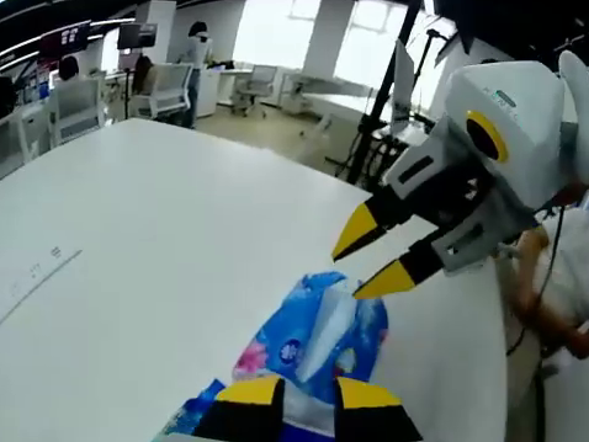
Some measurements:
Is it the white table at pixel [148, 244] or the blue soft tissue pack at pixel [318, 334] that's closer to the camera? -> blue soft tissue pack
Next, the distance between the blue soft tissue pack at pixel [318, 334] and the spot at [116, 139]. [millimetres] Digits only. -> 746
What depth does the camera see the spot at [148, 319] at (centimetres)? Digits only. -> 21.5
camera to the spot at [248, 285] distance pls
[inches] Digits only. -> 10.9
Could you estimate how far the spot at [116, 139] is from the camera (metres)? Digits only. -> 0.592
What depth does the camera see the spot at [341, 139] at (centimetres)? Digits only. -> 233.0
